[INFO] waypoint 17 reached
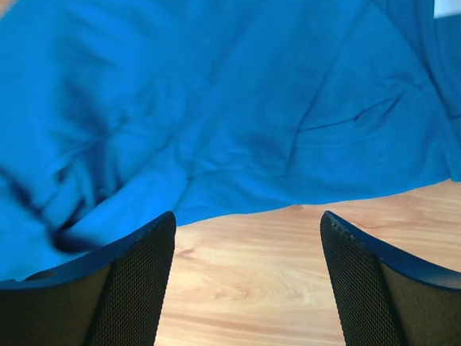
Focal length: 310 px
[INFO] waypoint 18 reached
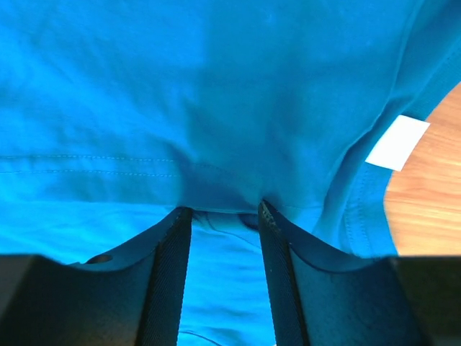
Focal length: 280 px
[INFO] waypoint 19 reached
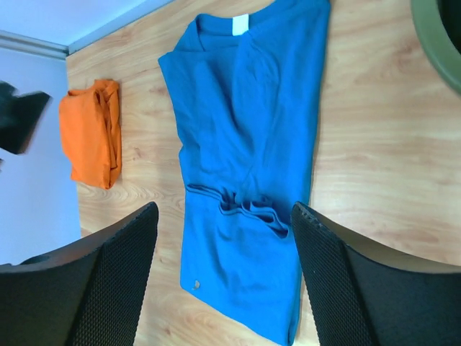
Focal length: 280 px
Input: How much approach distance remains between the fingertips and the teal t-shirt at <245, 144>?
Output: 7.1 inches.
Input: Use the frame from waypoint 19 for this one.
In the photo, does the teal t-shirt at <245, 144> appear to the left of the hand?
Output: No.
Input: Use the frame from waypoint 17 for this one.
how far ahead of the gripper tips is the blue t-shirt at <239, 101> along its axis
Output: 4.0 inches.
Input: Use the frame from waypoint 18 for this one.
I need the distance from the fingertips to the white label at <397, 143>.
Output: 3.6 inches.
